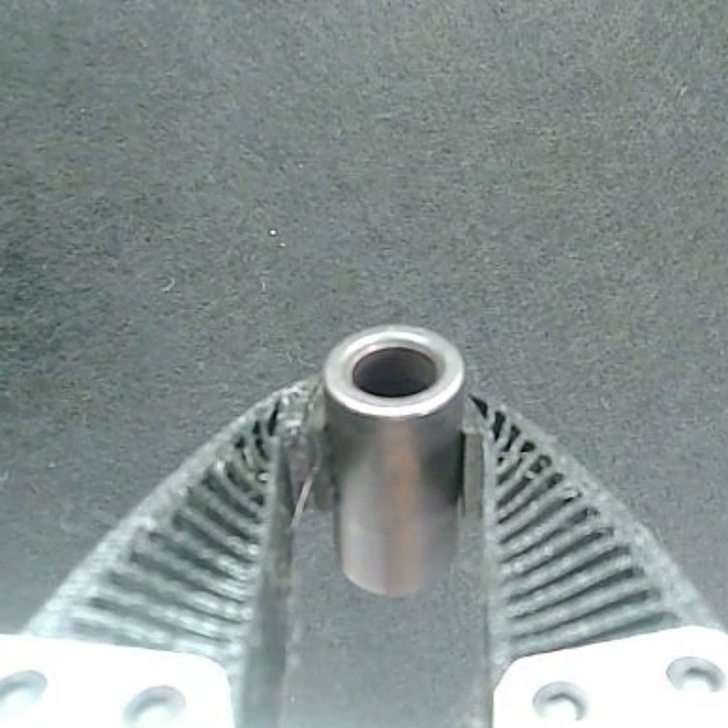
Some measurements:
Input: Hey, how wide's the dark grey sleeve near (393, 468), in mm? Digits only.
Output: 20
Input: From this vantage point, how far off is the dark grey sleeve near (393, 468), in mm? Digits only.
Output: 116
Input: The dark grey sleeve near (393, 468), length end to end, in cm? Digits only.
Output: 4.2
